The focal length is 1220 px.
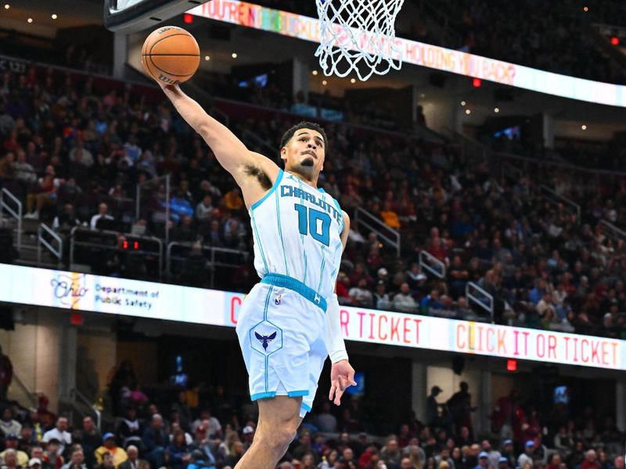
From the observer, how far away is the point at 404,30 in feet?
109

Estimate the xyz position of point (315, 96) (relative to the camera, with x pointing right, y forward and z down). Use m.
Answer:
(0.08, 33.78, -3.83)

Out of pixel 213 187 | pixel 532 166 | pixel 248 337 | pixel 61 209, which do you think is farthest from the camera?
pixel 532 166

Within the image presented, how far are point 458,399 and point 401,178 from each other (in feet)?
19.1

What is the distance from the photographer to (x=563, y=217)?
1201 inches

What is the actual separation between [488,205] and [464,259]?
3430 mm

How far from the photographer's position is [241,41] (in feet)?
104

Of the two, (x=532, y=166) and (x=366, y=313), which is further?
(x=532, y=166)

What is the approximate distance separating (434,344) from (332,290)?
16.4 metres

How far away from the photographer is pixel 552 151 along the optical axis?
1410 inches

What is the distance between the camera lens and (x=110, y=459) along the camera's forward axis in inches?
639

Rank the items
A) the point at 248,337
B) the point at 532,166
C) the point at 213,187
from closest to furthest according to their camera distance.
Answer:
the point at 248,337 → the point at 213,187 → the point at 532,166

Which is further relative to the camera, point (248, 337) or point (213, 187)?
point (213, 187)

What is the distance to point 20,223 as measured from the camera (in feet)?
62.4

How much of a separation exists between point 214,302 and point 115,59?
34.0 feet

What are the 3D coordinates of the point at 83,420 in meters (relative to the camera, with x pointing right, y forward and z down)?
(-3.69, 19.53, 3.00)

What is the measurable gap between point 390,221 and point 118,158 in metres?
6.68

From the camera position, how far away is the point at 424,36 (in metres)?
31.1

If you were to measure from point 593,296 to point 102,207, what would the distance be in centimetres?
1176

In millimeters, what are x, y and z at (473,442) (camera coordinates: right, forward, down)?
(3160, 23906, 4082)

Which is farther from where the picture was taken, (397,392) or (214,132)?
(397,392)

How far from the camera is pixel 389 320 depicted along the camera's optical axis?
880 inches

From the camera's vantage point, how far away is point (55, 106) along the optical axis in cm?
2320
